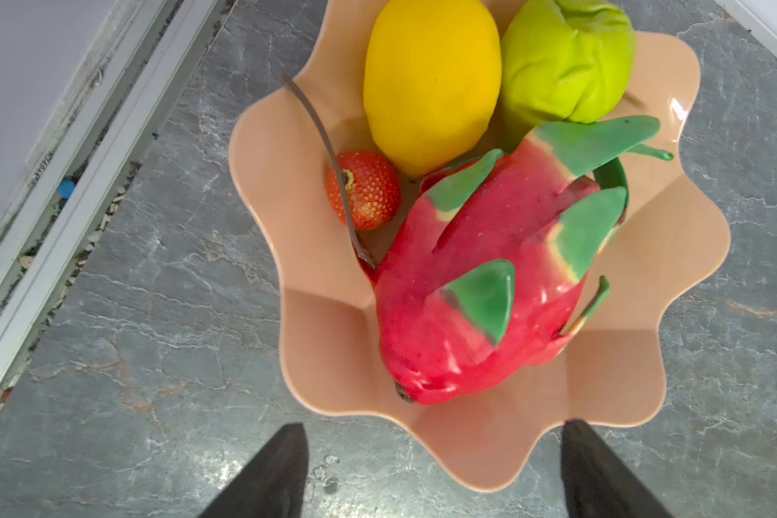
Which of the smooth lemon or the slick dragon fruit located at x=486, y=278 would a wiper moving downward from the image's top border reach sooner?
The smooth lemon.
If the items were numbered upward starting from the bottom of the picture, which of the smooth lemon or the pebbled strawberry located at x=365, y=189 gets the larger number?
The smooth lemon.
